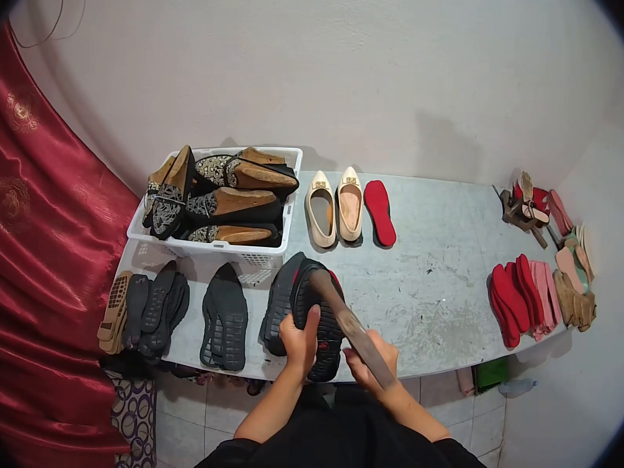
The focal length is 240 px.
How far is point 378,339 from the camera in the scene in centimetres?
28.3

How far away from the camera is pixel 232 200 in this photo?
0.518 m

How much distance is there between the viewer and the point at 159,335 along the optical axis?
0.462m

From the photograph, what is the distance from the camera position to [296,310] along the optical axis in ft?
1.118

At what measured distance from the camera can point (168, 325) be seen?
19.70 inches

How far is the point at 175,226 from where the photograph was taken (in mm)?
514

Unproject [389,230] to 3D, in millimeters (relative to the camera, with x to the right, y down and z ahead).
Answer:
(231, -12, 693)

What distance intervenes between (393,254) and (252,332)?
448 millimetres

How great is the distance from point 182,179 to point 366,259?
0.535 m

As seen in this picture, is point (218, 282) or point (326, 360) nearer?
point (326, 360)

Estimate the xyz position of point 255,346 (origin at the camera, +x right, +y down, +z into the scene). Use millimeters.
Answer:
(-138, 276, 533)

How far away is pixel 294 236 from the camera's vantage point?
2.347ft

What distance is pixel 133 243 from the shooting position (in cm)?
66.6

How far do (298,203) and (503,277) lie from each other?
28.62 inches

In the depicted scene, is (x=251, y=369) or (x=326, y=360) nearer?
(x=326, y=360)

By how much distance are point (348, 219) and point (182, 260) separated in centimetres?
51.7

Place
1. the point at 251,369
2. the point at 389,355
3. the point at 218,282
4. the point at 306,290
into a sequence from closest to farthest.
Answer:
the point at 389,355 → the point at 306,290 → the point at 251,369 → the point at 218,282

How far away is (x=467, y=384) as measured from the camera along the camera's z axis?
38.95 inches

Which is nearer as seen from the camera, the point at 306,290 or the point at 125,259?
the point at 306,290

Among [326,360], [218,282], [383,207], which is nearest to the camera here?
[326,360]

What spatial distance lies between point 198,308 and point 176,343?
0.397 feet

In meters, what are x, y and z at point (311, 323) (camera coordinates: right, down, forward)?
(0.000, 0.131, 0.334)

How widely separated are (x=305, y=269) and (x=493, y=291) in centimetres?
62.7
